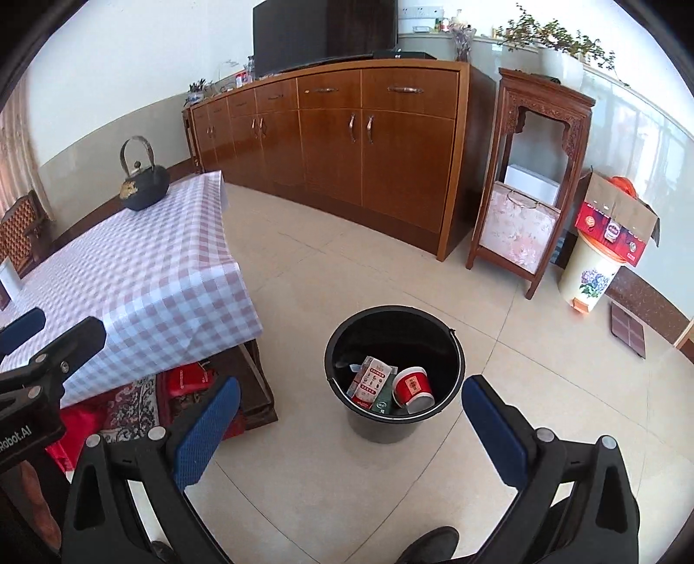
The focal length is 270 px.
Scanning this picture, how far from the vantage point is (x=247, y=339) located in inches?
15.02

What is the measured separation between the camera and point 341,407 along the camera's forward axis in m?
0.621

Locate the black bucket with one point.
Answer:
(393, 426)

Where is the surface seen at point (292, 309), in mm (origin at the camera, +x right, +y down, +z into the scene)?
(-191, 34, 861)

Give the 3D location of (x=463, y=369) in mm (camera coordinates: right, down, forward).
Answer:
(195, 121, 417)

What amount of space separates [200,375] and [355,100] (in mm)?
1069

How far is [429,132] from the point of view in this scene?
0.747 m

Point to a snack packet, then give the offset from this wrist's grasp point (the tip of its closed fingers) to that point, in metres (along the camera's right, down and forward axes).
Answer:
(370, 381), offset (0.040, 0.130, 0.394)

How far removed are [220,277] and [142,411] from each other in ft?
1.643

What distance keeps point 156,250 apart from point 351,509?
2.019ft

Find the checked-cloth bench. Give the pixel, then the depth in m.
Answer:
(164, 277), 0.272 m

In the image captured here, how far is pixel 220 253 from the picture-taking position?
1.123 ft

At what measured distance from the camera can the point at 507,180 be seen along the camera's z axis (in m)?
0.842

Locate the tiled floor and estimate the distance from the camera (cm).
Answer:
[304, 277], 97.7 cm

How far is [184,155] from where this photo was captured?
7.196 ft

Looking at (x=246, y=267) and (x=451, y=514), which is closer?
(x=451, y=514)

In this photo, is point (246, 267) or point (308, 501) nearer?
point (308, 501)

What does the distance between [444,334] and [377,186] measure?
0.774 metres

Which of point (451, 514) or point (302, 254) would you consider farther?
point (302, 254)

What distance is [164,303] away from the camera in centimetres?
26.6

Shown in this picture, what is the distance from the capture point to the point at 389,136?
85.4 cm
